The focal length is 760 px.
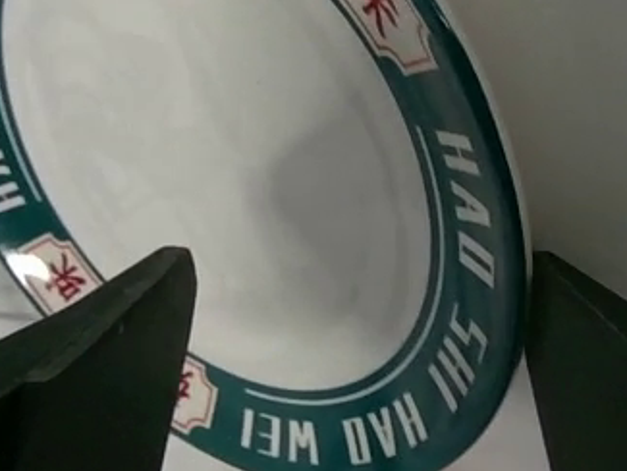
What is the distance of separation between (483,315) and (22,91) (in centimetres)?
13.9

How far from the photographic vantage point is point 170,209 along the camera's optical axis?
0.654ft

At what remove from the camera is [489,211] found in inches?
5.13

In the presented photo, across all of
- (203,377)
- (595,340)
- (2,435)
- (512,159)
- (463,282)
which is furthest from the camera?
(203,377)

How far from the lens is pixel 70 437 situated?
0.301 ft

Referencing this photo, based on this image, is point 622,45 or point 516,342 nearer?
point 622,45

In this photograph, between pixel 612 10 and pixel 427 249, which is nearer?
pixel 612 10

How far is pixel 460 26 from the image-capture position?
4.95 inches

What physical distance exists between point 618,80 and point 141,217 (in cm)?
13.4

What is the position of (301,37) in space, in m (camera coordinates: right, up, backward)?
(-0.002, 0.038, -0.145)

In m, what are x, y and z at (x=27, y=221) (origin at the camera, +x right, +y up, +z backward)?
(-0.084, 0.005, -0.230)

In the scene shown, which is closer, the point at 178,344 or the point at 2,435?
the point at 2,435

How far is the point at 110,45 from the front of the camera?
177mm

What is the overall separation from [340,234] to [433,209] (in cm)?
2.9

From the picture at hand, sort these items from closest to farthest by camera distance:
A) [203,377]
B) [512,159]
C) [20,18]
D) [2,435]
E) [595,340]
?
1. [2,435]
2. [595,340]
3. [512,159]
4. [20,18]
5. [203,377]

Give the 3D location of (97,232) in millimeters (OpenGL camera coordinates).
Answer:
(-62, 1, -224)

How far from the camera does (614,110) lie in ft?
0.388

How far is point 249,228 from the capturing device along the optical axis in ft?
0.609

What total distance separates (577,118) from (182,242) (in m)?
0.115

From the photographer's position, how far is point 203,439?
0.745ft

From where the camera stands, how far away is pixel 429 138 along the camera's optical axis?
0.135 meters

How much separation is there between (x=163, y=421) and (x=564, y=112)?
85 mm
